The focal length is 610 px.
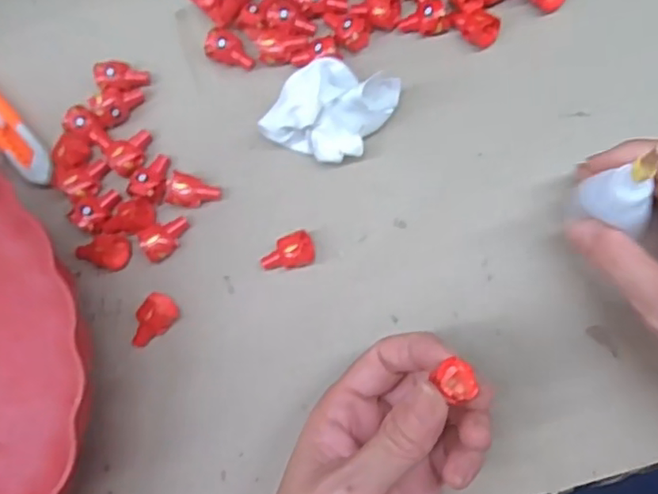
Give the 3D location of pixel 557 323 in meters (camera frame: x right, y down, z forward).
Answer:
(0.110, 0.037, 0.282)

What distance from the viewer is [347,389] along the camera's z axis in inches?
10.18

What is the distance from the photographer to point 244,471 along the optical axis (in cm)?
29.8

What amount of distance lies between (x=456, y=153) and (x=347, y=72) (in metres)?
0.07

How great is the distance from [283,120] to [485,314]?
0.14 meters

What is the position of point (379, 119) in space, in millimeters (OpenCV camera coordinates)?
(26, -63, 304)

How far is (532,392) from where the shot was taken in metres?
0.28

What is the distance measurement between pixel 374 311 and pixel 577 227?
4.13 inches

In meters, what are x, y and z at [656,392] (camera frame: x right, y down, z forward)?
(0.153, 0.068, 0.267)

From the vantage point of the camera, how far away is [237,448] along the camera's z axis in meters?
0.30

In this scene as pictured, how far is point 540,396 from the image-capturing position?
11.00 inches

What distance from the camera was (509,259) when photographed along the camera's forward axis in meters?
0.29

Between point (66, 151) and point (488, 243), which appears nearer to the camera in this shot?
point (488, 243)

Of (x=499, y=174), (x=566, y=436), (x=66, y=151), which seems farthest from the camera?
(x=66, y=151)

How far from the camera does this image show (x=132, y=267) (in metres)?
0.33

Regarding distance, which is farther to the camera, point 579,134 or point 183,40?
point 183,40

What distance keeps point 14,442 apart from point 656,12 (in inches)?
15.25

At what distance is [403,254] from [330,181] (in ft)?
0.18

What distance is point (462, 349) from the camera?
0.29 m

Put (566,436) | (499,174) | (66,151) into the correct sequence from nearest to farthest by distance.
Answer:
(566,436) < (499,174) < (66,151)

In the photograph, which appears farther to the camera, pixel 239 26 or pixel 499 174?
pixel 239 26

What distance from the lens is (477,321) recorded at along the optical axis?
0.29m

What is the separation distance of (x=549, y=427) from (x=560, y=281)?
7.0 cm
